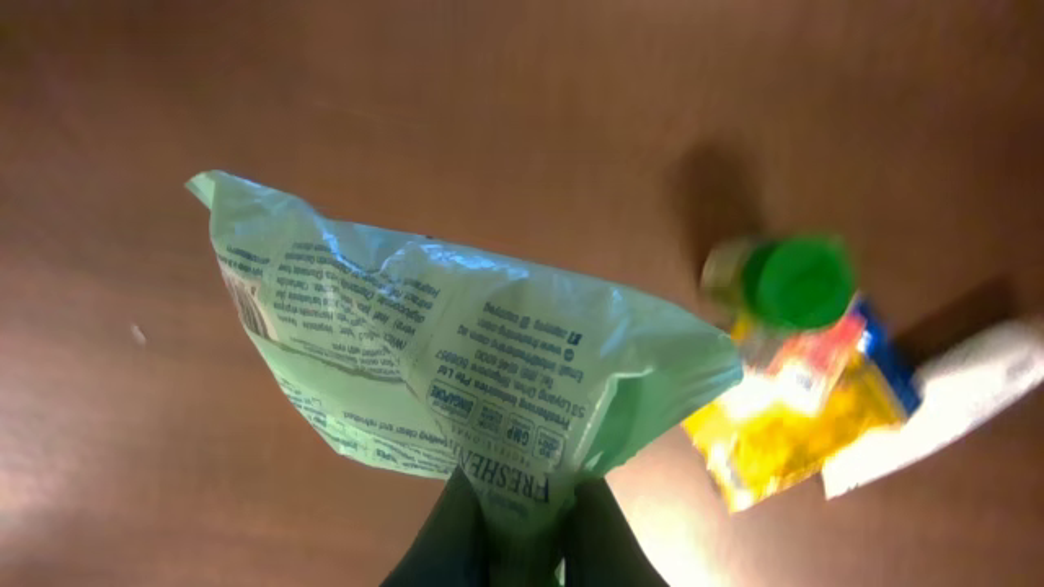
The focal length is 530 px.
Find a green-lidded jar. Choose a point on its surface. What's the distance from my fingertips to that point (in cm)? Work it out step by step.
Where the fingertips would meet: pixel (516, 486), depth ≈ 9.5 cm
Green-lidded jar: pixel (785, 278), depth ≈ 33.2 cm
Forward = object depth − fingertip depth = 33.2 − 9.5 = 23.7 cm
Right of the fingertips ≈ 16.9 cm
Down from the fingertips ≈ -4.3 cm
Total distance = √(forward² + right² + down²) = √(23.7² + 16.9² + (-4.3)²) = 29.4 cm
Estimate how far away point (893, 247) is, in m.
0.436
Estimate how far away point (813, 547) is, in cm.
44.4
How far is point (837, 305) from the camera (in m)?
0.337
